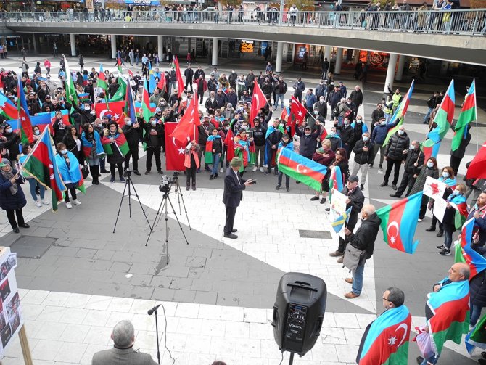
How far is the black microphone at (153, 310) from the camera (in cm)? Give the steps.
Edges: (147, 314), (161, 305)
True size across the line of sight ≈ 21.7 cm
Size in the image = √((161 - 147)² + (314 - 305)²) = 17 px
Focal length ≈ 410 px
Distance = focal length · true size / size in the image = 410 · 21.7 / 17 = 523.4 cm
